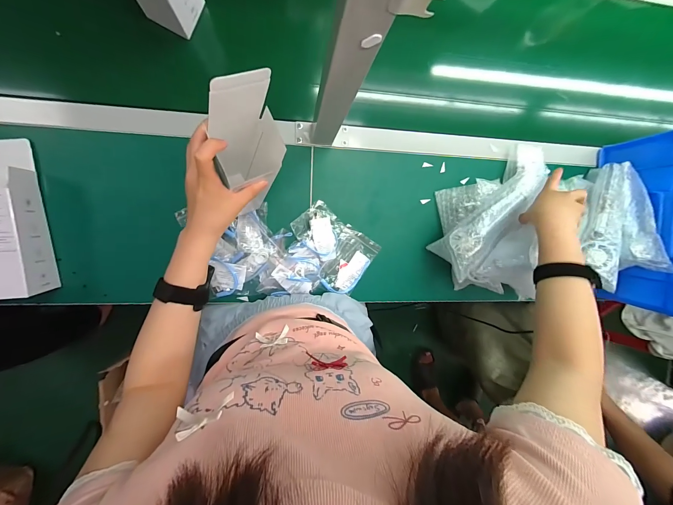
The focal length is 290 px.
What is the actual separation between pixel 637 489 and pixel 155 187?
2.520ft

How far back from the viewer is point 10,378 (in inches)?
50.26

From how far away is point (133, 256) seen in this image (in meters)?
0.571

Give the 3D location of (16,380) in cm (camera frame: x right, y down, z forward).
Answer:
(-143.7, 57.4, 129.8)

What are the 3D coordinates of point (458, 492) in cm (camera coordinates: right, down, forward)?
(6.9, 13.6, 16.3)

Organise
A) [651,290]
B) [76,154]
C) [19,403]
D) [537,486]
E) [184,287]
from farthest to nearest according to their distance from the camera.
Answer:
[19,403] > [651,290] > [76,154] > [184,287] > [537,486]

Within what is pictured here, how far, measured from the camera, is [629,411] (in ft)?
5.640

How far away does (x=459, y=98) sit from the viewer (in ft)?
1.864

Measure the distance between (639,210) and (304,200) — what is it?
1.987 ft

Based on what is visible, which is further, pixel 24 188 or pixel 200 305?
pixel 24 188

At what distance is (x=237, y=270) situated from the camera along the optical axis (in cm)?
52.0

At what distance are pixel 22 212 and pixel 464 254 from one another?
0.694 m

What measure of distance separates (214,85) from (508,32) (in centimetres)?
92.3

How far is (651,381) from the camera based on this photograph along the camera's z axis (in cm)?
158.6

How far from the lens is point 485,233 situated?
1.601 ft

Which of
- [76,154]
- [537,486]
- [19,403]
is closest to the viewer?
[537,486]

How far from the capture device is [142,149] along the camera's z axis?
570 millimetres

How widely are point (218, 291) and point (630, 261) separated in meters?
0.738

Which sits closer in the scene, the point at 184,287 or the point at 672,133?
the point at 184,287

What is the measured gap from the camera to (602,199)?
510 millimetres

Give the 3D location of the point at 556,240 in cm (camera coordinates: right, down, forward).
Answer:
(30.4, -1.6, 40.0)

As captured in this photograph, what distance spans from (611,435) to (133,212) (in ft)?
4.316

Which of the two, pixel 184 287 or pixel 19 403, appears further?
pixel 19 403
